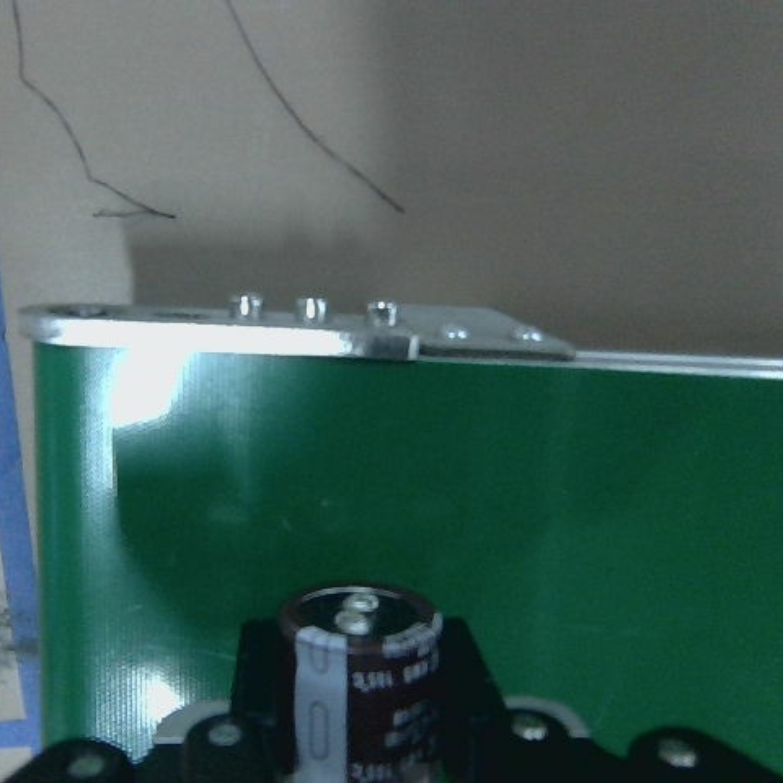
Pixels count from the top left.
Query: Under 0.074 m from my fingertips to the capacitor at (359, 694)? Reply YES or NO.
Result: YES
